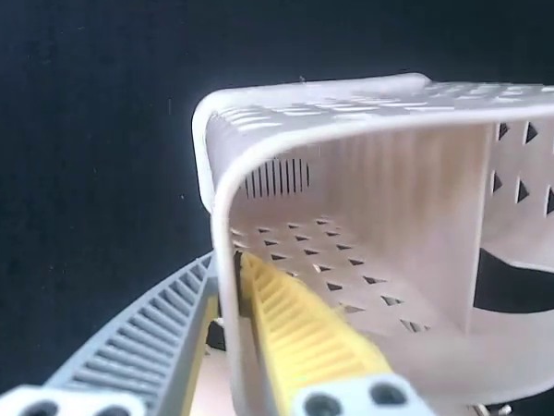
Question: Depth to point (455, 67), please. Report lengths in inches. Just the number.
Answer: 11.0

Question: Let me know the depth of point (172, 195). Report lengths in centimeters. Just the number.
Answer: 26.8

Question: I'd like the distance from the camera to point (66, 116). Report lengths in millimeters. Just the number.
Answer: 259

